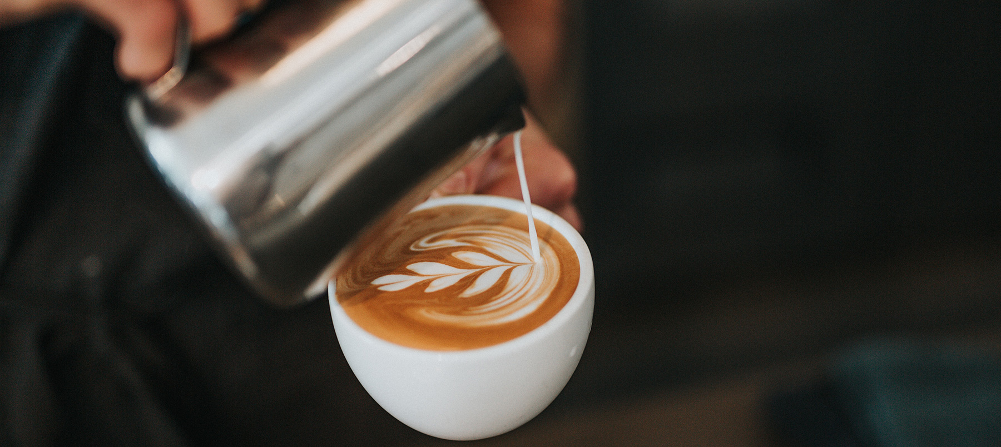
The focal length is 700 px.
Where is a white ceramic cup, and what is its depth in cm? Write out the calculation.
Location: (475, 371)
Endpoints: (375, 401), (594, 305)
Size in pixels = sqrt((594 - 375)**2 + (401 - 305)**2) = 239 px
True size ~ 8.6 cm
Depth = focal length * true size / size in pixels = 700 * 8.6 / 239 = 25.2 cm
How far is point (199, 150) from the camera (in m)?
0.20
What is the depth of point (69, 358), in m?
0.34
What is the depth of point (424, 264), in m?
0.30
